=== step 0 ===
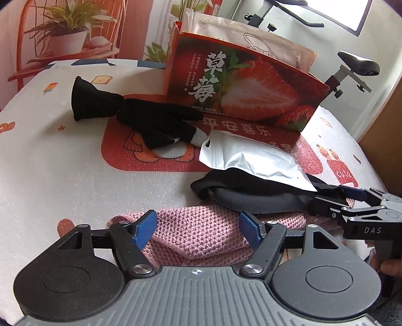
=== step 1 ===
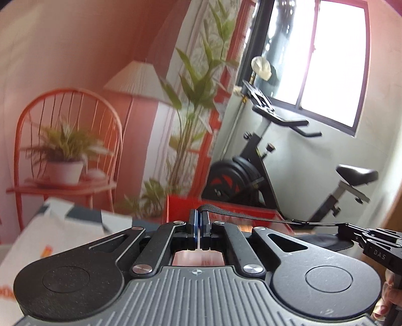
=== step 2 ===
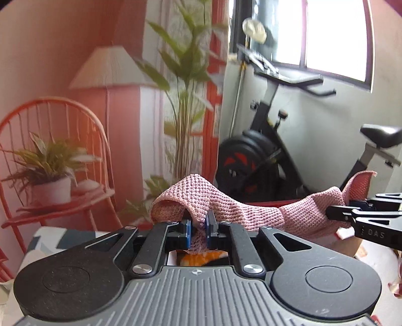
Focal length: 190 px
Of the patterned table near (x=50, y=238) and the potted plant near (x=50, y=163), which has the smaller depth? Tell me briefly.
The patterned table is closer.
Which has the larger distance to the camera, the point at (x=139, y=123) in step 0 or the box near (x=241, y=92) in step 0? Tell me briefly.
That's the box near (x=241, y=92) in step 0.
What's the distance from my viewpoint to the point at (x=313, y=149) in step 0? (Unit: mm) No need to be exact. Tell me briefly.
352 mm, roughly.
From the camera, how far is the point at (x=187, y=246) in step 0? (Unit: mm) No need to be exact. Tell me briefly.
The depth is 142 mm.
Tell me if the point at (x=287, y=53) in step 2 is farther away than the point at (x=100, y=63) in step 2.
Yes
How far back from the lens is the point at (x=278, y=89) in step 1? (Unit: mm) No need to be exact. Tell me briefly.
1410 mm or so.
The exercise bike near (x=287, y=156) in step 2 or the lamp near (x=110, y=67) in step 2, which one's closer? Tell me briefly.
The closer one is the lamp.
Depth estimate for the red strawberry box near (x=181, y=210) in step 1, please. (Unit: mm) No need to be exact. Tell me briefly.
Somewhere near 443 mm.
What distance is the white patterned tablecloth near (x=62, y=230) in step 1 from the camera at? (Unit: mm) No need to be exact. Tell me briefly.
Maybe 353 mm.
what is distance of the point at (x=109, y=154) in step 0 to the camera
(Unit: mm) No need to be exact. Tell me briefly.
Somewhere near 207 mm.
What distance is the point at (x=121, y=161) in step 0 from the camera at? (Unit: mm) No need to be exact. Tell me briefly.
The point at (x=121, y=161) in step 0 sits about 205 mm away.
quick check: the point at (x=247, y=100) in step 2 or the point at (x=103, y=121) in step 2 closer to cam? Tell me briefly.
The point at (x=103, y=121) in step 2.
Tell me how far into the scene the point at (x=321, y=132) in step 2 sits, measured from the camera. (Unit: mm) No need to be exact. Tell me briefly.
Looks like 933 mm.
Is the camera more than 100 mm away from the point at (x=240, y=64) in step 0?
Yes
